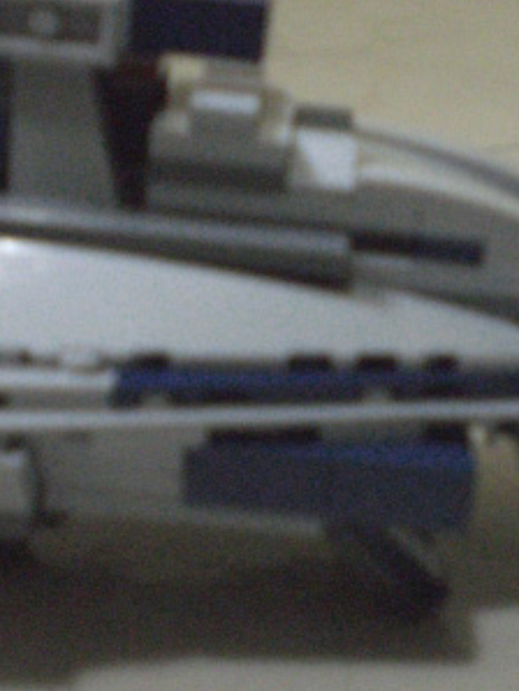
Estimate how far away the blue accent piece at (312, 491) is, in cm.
18.3
